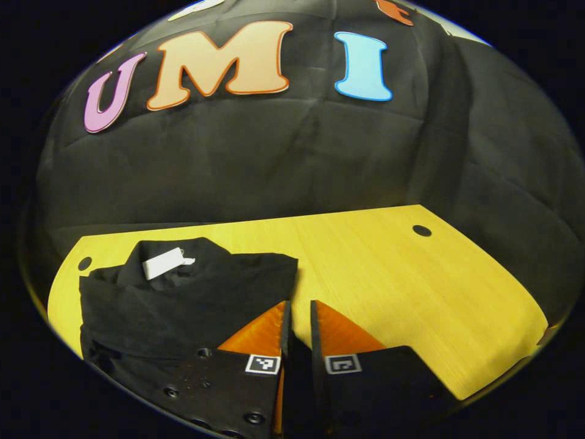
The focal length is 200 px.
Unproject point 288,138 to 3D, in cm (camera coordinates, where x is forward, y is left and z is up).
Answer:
(40.2, 1.1, 20.7)

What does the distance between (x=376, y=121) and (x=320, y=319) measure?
1.685 ft

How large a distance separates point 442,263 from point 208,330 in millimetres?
444

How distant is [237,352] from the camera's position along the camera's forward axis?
0.062 meters

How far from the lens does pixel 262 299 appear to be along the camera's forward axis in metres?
0.218

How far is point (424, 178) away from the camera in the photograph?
0.553m

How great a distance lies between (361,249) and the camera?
12.87 inches

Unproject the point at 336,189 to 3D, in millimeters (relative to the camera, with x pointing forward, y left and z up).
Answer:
(503, -116, 92)

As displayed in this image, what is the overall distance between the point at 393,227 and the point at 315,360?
0.422 meters

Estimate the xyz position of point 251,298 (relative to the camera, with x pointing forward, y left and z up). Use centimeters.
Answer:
(21.8, 5.2, -11.1)

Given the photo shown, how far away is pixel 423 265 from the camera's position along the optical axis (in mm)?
308

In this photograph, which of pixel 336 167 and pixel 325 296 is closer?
pixel 325 296

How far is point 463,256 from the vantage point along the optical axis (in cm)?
33.2

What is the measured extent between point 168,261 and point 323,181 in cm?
40.6

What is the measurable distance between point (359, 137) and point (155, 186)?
21.01 inches

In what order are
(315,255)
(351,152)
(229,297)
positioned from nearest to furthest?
(229,297)
(315,255)
(351,152)

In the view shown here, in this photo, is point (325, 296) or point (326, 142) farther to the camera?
point (326, 142)

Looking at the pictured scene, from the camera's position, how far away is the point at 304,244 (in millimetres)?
326

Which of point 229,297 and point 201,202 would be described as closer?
point 229,297

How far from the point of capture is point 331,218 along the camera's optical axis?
414 mm

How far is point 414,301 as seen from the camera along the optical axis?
0.761 ft

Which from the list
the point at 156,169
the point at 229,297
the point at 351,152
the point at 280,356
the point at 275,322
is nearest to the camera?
the point at 280,356

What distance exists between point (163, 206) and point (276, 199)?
30.1 cm
